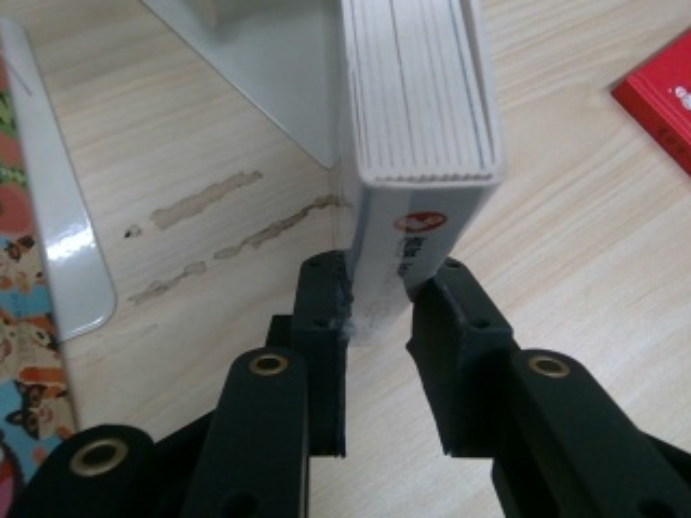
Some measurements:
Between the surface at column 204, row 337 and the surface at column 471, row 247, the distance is 11.0 centimetres.
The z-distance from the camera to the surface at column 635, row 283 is 20.0 centimetres.
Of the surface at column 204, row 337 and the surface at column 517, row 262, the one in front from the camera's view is the surface at column 204, row 337.
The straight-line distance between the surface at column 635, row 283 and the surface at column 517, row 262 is 5.4 centimetres.
